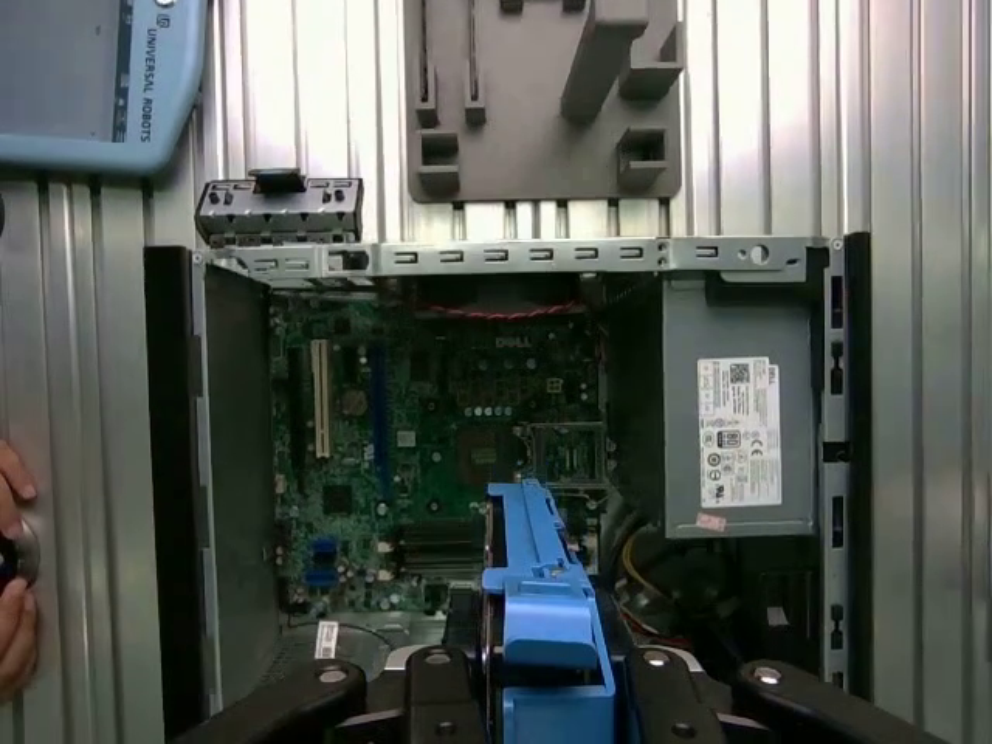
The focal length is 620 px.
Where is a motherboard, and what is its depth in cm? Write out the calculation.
Location: (405, 409)
Opposite edges: (275, 455), (611, 446)
Size in the image = sqrt((611 - 275)^2 + (455 - 446)^2) = 336 px
Physical size ≈ 24.9 cm
Depth = focal length * physical size / size in the image = 620 * 24.9 / 336 = 45.9 cm
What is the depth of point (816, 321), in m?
0.31
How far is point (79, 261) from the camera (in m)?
0.47
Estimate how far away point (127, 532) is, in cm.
47.6
